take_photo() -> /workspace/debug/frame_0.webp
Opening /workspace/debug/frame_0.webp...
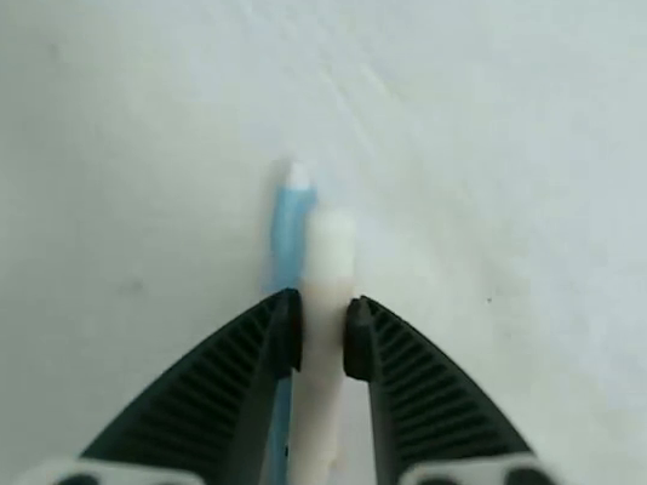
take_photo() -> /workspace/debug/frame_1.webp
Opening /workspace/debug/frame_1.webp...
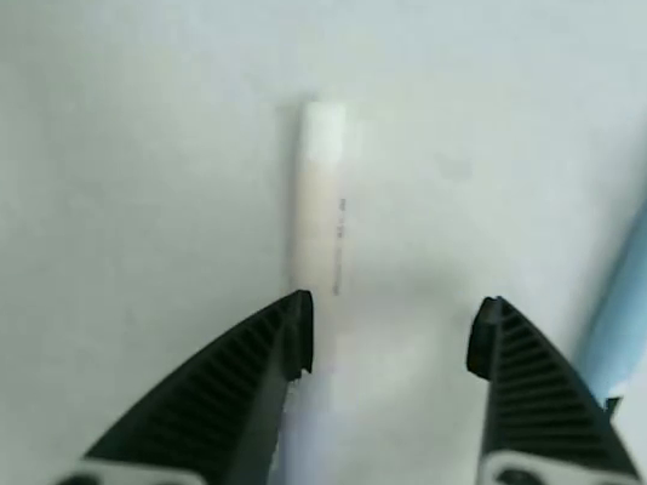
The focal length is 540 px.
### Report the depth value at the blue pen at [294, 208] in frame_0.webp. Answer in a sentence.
Its depth is about 15.1cm.

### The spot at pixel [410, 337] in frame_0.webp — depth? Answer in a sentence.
It's about 11.7cm away.

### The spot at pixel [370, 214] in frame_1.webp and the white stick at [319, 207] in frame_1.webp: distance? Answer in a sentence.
It comes to 1.4cm.

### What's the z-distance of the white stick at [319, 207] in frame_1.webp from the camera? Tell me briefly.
15.3cm, roughly.

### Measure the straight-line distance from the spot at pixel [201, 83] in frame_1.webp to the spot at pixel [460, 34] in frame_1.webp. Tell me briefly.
About 7.0cm apart.

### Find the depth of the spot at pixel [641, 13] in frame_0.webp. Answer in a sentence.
The spot at pixel [641, 13] in frame_0.webp sits about 12.5cm away.

